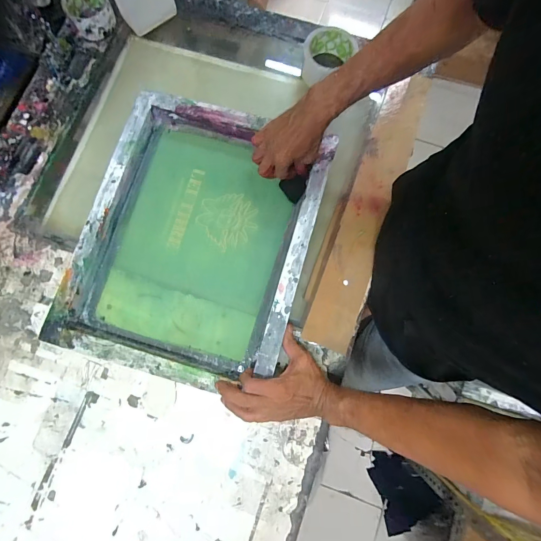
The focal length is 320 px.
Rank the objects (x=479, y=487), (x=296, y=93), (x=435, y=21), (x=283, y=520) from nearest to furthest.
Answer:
1. (x=479, y=487)
2. (x=435, y=21)
3. (x=283, y=520)
4. (x=296, y=93)

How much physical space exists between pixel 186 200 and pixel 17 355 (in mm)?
370

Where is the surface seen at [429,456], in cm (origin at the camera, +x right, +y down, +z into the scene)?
(16.6, 19.5, 33.5)

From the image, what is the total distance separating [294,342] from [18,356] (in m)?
0.441

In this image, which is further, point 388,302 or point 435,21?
point 388,302

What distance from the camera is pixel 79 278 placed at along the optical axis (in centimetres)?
49.1

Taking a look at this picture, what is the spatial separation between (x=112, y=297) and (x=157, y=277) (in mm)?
80

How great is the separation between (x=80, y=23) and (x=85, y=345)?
0.578 metres

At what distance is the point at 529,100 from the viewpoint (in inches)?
13.87

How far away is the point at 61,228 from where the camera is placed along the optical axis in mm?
552

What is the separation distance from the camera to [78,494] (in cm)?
46.1

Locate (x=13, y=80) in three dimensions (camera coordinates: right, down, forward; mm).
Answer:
(-617, -455, 747)

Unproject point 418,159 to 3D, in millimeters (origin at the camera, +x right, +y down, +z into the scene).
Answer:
(257, -194, 563)

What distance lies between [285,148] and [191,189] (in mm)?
185

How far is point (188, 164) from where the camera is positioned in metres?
0.562

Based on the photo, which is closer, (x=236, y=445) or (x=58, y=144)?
(x=236, y=445)

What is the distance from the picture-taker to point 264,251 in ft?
1.783

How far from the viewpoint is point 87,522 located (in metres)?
0.453

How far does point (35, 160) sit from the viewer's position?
0.556 meters

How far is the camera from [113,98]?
2.003 feet

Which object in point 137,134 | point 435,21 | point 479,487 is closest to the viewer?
point 479,487

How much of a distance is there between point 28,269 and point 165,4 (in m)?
0.538

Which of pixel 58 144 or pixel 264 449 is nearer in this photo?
pixel 264 449
